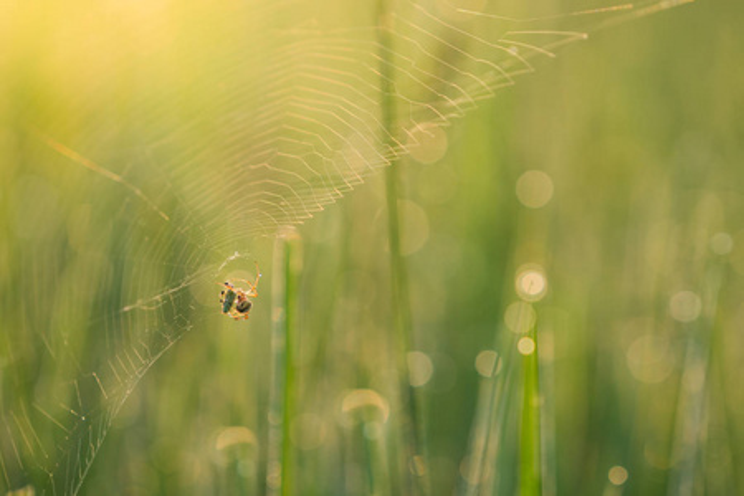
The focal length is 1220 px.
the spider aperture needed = 0.4 inches.
